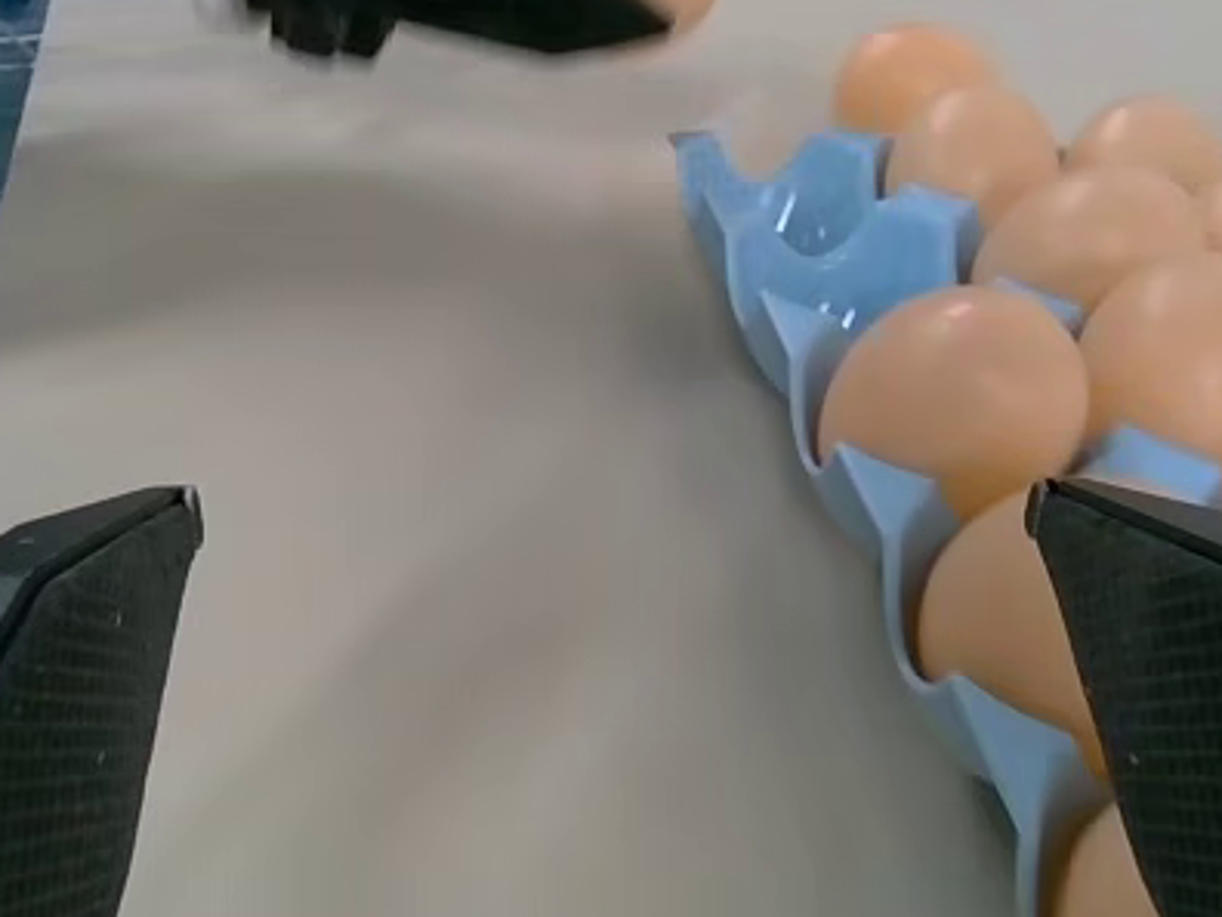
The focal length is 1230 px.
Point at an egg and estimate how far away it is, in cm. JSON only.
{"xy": [958, 384], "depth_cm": 20.3}
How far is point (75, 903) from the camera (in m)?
0.076
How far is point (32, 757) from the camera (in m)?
0.070
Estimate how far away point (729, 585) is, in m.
0.221
